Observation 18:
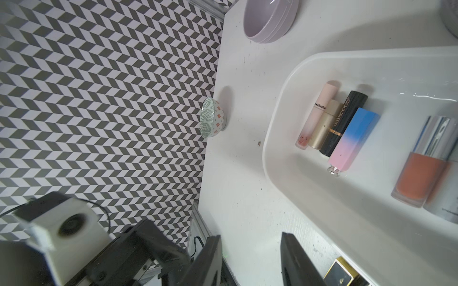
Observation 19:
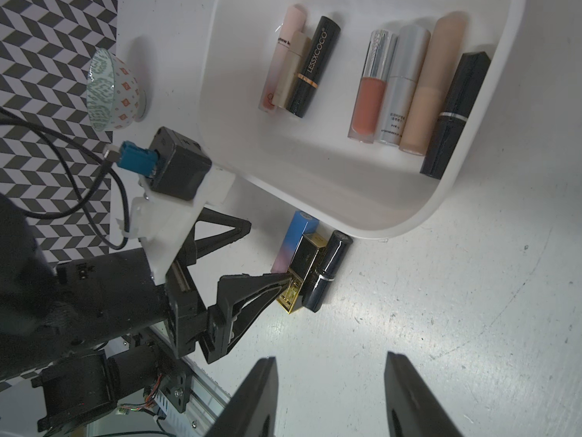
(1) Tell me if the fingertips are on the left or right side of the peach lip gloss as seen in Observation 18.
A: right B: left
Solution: B
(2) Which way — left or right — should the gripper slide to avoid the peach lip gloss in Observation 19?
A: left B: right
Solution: A
